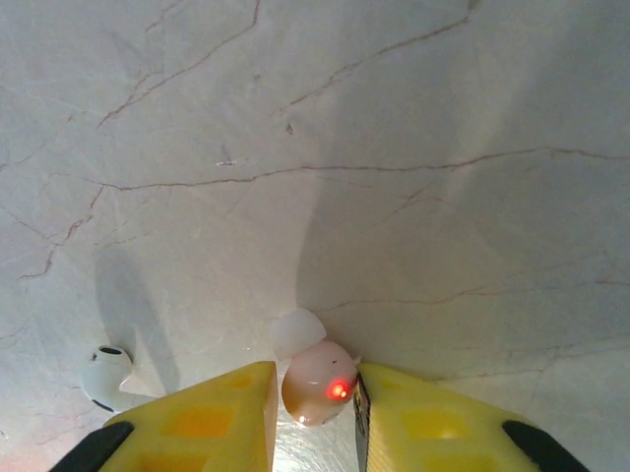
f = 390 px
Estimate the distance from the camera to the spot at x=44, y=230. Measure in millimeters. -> about 118 mm
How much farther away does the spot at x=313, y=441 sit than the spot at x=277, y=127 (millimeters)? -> about 36 mm
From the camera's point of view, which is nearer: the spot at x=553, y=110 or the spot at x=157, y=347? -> the spot at x=553, y=110
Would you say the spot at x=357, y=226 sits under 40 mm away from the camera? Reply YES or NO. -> NO
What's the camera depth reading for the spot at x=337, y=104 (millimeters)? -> about 68 mm
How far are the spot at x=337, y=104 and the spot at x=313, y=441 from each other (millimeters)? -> about 91 mm
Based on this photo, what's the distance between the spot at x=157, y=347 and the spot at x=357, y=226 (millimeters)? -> about 80 mm
